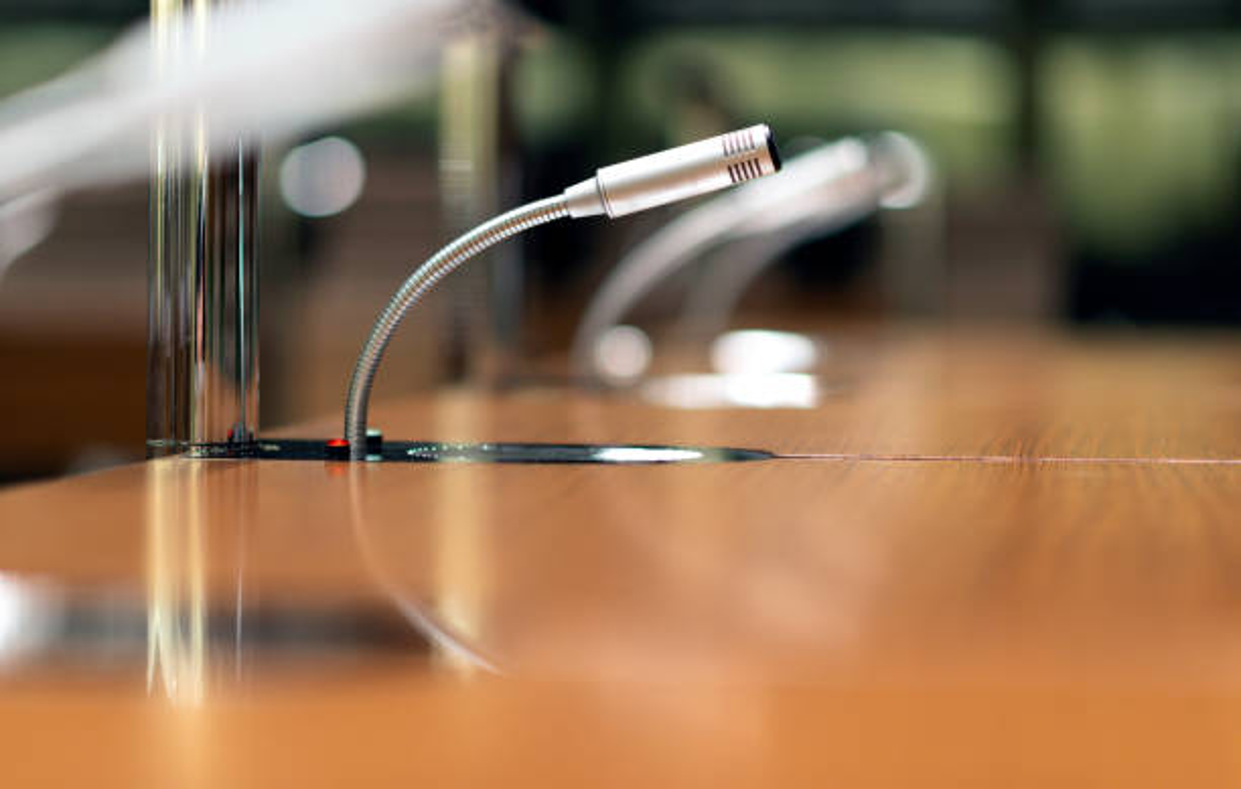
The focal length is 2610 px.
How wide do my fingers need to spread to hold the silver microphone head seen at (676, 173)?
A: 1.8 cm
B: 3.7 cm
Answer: A
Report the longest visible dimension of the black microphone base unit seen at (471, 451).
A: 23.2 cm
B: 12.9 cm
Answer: A
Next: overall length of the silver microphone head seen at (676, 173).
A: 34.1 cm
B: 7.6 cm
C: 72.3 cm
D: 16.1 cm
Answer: B
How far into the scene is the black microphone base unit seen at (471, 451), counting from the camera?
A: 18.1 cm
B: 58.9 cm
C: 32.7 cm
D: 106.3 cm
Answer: D
